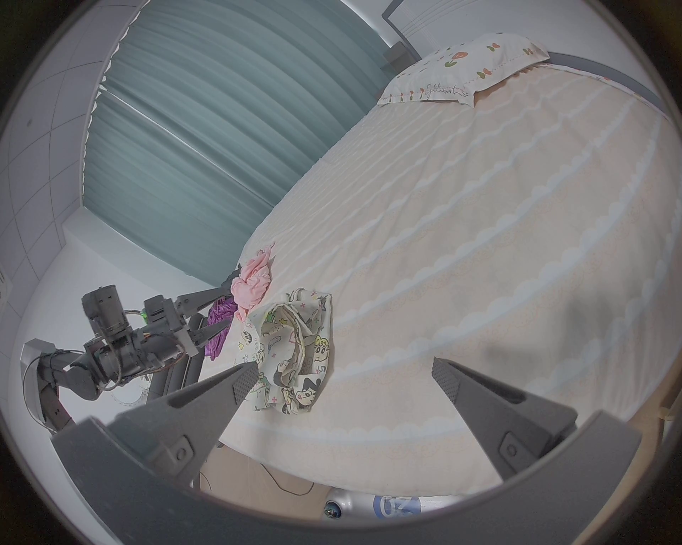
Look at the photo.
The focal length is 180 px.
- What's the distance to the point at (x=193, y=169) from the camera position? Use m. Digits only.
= 1.247
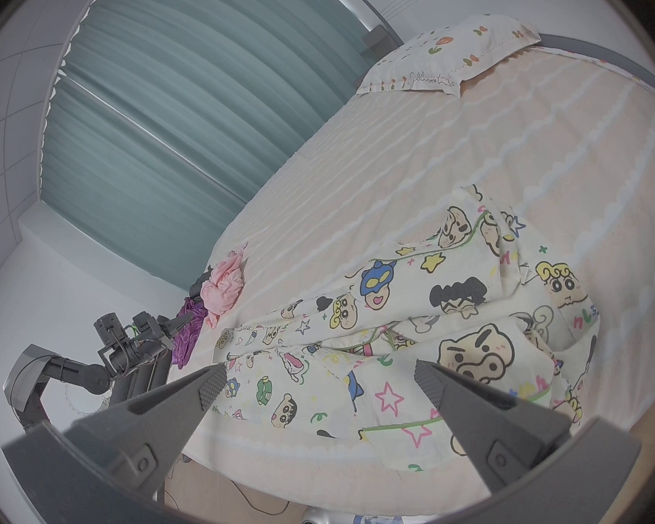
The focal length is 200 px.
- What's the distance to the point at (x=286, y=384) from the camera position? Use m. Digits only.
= 0.233
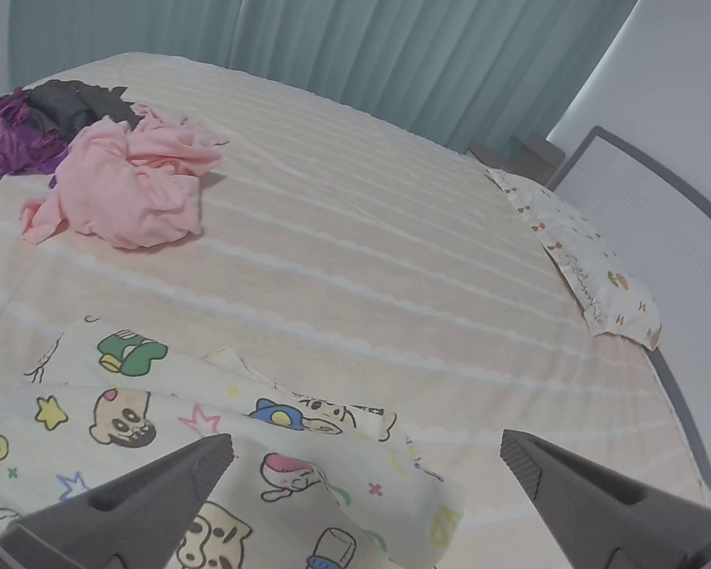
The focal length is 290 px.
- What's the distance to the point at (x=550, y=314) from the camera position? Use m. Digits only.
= 0.474
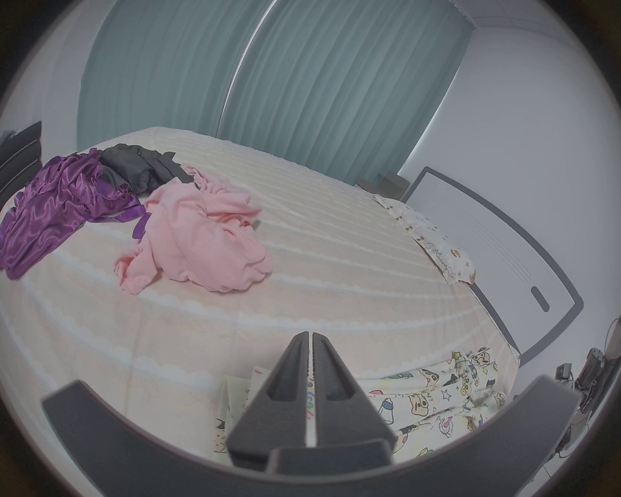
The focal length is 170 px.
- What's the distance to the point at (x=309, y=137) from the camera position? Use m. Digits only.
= 1.193
